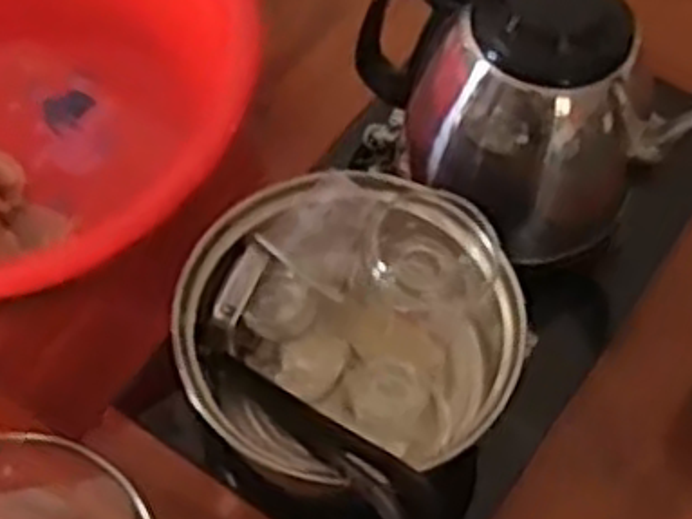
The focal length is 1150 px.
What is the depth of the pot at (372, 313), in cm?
57.3
